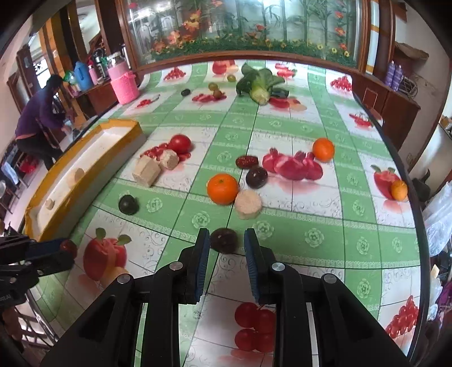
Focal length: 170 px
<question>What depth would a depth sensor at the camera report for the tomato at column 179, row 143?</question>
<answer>~24.1cm</answer>
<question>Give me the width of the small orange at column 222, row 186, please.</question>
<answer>~3.4cm</answer>
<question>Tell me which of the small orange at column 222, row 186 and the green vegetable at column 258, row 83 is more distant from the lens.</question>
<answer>The green vegetable</answer>
